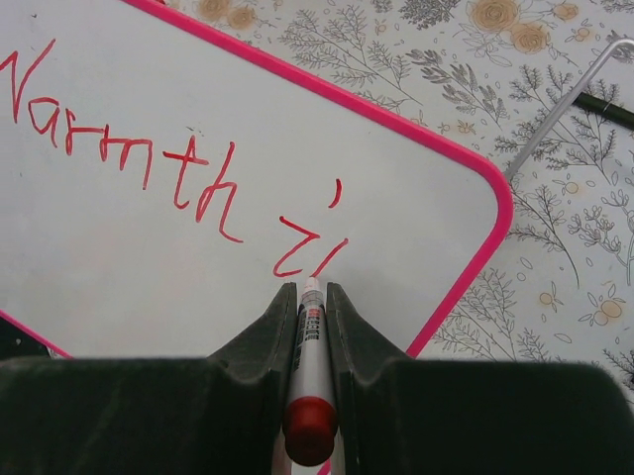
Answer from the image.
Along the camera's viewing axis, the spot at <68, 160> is 23 centimetres out.
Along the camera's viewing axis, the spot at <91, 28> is 19 centimetres out.
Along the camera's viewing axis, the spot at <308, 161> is 18 centimetres out.
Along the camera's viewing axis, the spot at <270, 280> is 21 centimetres out.
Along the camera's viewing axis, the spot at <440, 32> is 36 centimetres out.
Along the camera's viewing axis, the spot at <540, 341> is 28 centimetres out.
